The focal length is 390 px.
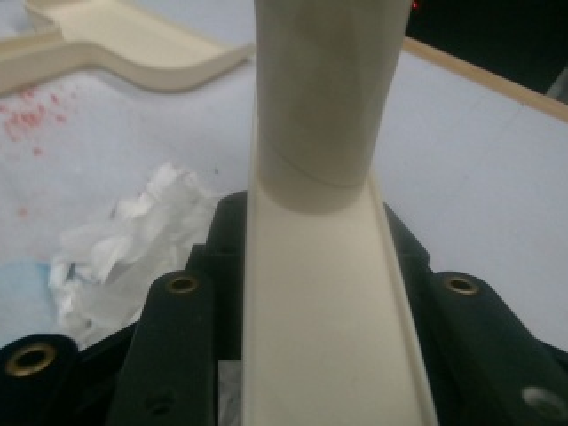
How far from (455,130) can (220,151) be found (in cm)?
18.1

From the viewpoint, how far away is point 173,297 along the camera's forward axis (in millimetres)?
69

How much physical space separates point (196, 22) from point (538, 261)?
0.33 metres

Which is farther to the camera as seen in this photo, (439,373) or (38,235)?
(38,235)

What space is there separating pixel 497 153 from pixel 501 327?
0.26 m

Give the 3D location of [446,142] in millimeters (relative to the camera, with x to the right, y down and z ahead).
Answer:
(116, -50, 280)

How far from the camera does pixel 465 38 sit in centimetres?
158.1

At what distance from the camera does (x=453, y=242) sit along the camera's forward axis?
210 mm

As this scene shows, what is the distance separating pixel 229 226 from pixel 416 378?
0.05m

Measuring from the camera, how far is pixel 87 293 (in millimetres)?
140

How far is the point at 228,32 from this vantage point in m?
0.35

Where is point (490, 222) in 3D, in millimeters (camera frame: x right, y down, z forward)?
(119, 6, 228)

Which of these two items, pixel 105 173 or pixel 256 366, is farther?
pixel 105 173

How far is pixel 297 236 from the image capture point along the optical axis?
0.08 m

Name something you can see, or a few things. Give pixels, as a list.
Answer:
- scraps (128, 240)

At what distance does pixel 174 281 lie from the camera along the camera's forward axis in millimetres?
74

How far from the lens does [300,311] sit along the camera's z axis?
2.87 inches

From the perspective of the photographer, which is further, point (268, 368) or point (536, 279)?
point (536, 279)
